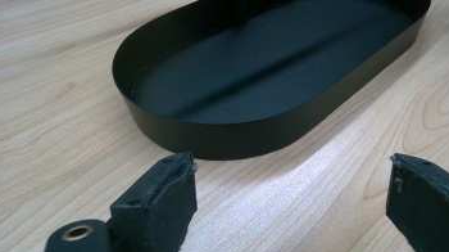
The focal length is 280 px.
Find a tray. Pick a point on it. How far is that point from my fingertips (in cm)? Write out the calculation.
Where the fingertips would meet: at (290, 170), depth ≈ 11.2 cm
Tray: at (205, 138), depth ≈ 15.4 cm
Ahead = object depth - fingertip depth = 15.4 - 11.2 = 4.2 cm
Right of the fingertips ≈ -4.3 cm
Down from the fingertips ≈ -1.5 cm
Distance = √(ahead² + right² + down²) = √(4.2² + (-4.3)² + (-1.5)²) = 6.2 cm
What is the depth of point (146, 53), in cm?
22.1
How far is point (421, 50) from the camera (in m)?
0.249
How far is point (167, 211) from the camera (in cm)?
7.5
